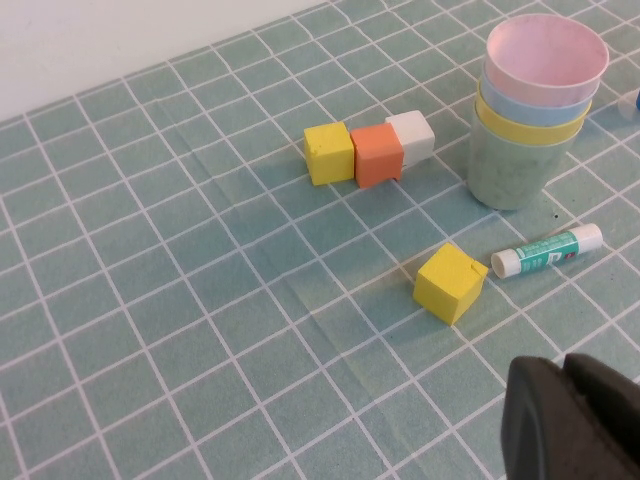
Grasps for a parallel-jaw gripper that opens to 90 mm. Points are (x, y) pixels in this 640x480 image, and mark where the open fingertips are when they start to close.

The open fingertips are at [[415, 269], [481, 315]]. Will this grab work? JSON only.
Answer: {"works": true}

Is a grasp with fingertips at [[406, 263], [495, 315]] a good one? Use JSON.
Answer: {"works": true}

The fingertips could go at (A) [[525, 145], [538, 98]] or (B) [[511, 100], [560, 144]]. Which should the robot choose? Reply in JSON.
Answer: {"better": "A", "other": "slips"}

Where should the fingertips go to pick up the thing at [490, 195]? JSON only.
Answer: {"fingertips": [[464, 96], [597, 125]]}

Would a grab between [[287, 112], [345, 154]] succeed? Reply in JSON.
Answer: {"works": false, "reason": "finger_hits_object"}

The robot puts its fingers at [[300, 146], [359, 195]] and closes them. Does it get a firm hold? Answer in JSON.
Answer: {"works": true}

